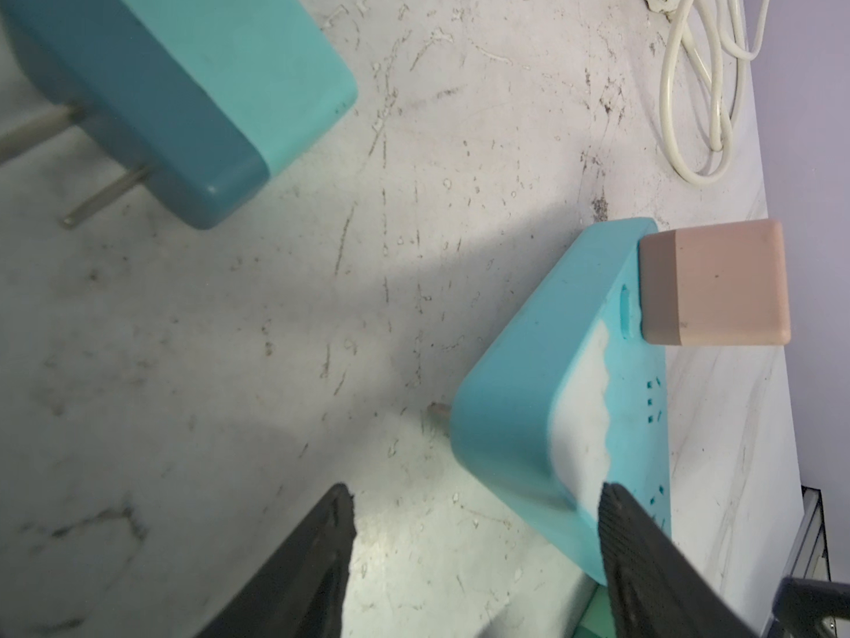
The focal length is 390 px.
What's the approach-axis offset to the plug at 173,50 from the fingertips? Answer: 1.9 cm from the fingertips.
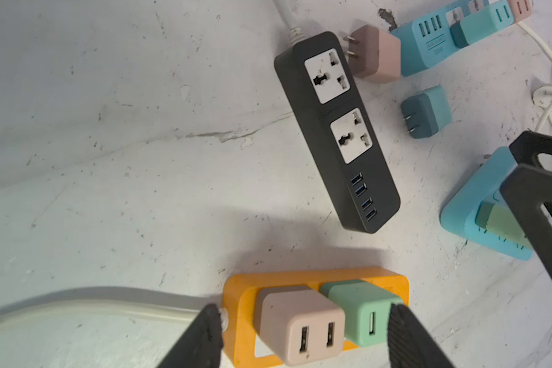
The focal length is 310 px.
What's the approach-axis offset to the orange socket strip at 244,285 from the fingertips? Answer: 8.8 cm from the fingertips.
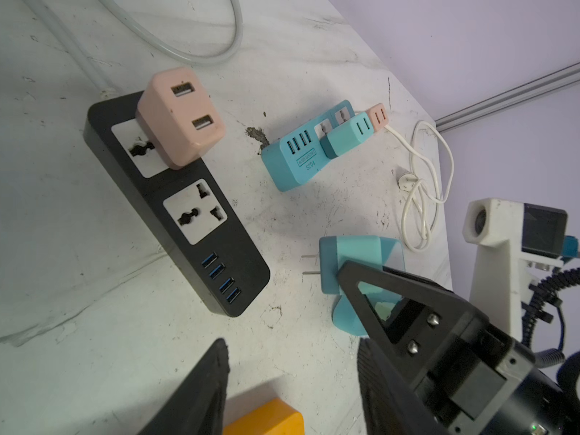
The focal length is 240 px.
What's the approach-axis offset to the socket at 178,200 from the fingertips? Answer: 9.3 cm from the fingertips.
